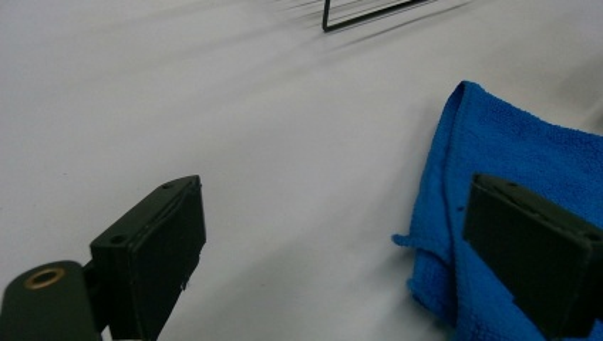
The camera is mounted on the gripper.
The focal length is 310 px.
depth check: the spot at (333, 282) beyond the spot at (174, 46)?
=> No.
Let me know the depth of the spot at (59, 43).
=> The camera is 22.5 centimeters from the spot at (59, 43).
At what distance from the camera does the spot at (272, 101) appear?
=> I'd estimate 20.6 centimeters.
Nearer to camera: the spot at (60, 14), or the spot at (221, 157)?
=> Should be the spot at (221, 157).
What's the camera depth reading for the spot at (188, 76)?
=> Roughly 21.5 centimeters from the viewpoint.
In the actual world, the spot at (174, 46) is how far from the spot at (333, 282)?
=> Straight line: 20.8 centimeters.
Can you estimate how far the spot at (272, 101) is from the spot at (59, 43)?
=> Somewhere around 16.8 centimeters.
